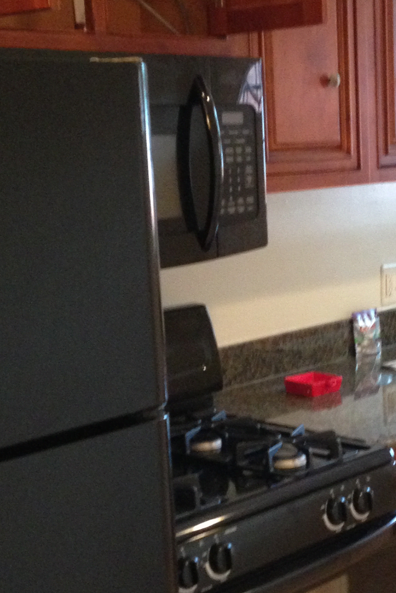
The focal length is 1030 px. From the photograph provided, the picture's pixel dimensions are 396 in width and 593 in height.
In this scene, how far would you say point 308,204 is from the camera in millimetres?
2882

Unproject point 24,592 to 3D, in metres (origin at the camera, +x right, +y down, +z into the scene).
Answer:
(-0.19, 0.32, 1.12)

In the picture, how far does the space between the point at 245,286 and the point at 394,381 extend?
1.54ft

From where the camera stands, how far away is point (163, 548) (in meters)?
1.26

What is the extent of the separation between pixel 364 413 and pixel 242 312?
50 cm

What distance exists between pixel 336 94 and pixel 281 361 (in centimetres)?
75

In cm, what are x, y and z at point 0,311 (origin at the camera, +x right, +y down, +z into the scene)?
(-20, 2, 108)

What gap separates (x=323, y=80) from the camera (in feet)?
8.10

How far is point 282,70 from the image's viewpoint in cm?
238

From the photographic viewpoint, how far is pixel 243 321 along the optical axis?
2741 mm

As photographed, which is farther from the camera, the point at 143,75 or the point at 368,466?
the point at 368,466

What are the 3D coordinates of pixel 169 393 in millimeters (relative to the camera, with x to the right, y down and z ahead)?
(-66, 229, 2423)

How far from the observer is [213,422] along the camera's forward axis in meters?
2.30

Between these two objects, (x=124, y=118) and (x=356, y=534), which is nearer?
(x=124, y=118)

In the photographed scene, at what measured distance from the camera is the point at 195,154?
205 centimetres

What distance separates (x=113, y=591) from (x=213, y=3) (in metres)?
1.40

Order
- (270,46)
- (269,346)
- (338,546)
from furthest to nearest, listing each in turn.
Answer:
(269,346), (270,46), (338,546)

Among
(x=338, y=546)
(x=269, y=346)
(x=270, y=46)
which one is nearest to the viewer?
(x=338, y=546)

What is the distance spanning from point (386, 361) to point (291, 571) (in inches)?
47.8

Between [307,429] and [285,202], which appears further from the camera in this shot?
[285,202]

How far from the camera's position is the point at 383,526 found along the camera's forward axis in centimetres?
205

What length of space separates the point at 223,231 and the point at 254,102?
0.29 metres

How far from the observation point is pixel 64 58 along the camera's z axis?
121cm
